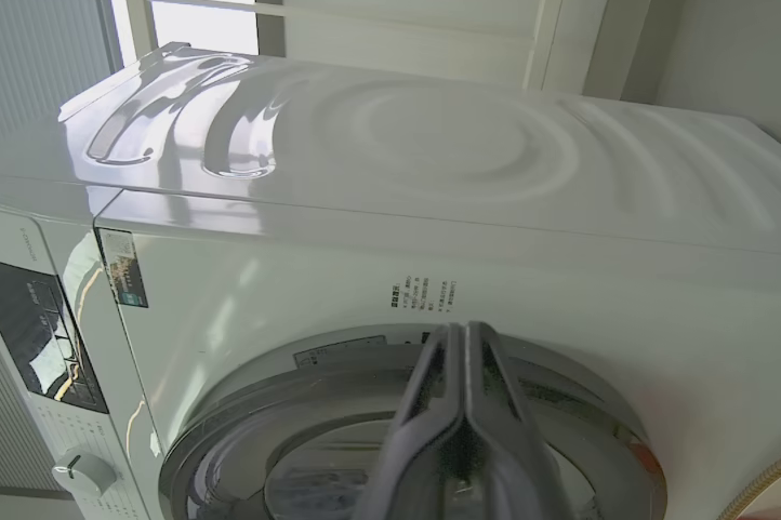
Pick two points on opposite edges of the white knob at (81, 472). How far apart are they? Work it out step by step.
True size ≈ 5.5 cm
Endpoints: (62, 456), (104, 491)
Size in pixels = √((104 - 62)² + (491 - 456)²) = 55 px
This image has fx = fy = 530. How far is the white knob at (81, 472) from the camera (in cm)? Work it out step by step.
Distance from the camera = focal length × true size / size in pixels = 530 × 5.5 / 55 = 53.0 cm
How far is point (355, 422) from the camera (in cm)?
45.5
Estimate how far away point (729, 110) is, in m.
0.90
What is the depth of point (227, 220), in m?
0.40
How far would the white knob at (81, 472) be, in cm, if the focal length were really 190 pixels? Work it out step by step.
Distance from the camera = focal length × true size / size in pixels = 190 × 5.5 / 55 = 19.0 cm
